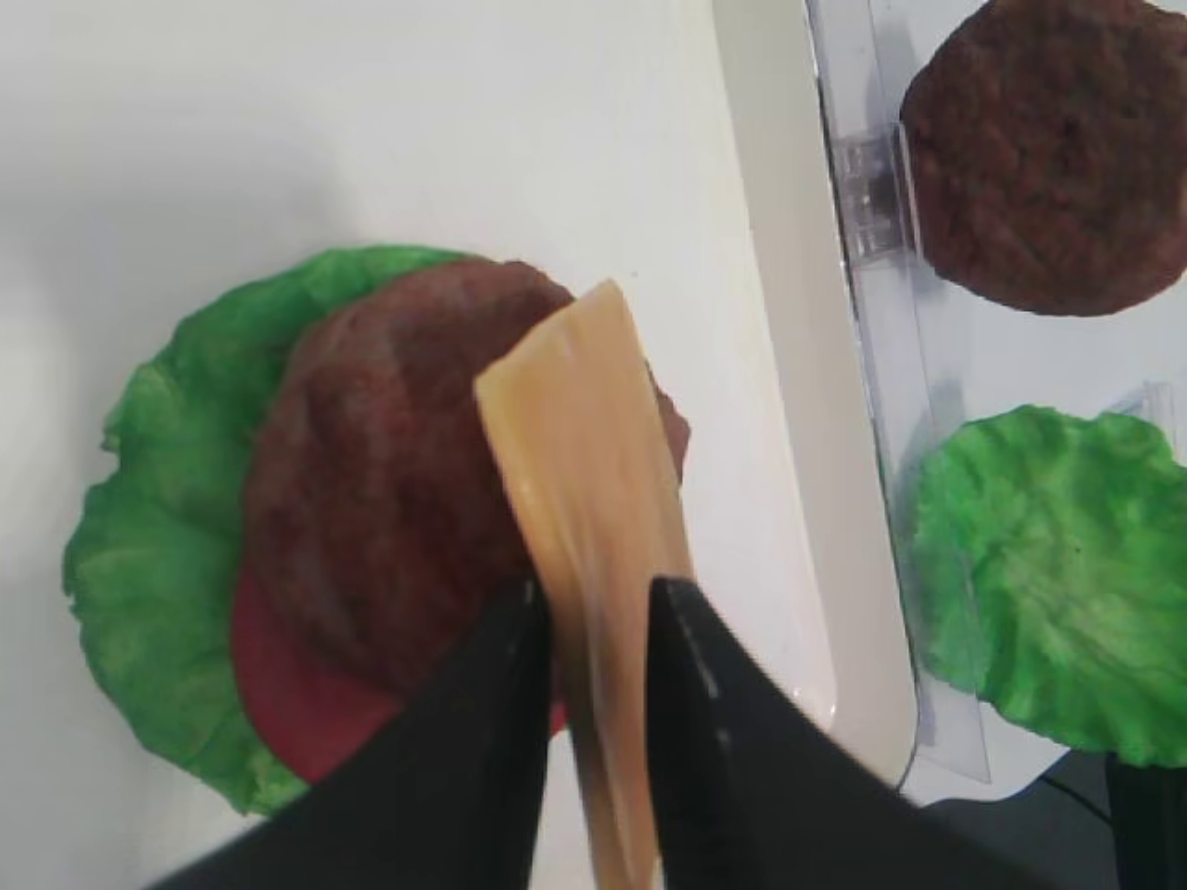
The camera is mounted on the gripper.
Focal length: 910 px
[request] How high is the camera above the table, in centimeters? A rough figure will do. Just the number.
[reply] 20
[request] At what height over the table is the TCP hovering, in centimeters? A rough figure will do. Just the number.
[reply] 10
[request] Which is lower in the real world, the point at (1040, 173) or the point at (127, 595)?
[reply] point at (127, 595)
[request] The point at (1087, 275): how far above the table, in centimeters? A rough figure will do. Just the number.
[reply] 6
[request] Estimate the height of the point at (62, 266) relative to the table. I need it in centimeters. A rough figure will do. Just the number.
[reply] 0
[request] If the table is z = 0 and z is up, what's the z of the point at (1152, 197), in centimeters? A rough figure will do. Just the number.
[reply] 8
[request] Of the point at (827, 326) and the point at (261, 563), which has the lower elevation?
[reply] point at (827, 326)
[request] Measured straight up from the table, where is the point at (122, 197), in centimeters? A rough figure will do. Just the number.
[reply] 0
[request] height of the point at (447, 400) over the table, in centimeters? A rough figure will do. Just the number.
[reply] 5
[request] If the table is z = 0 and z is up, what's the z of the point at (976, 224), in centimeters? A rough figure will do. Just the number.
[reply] 3
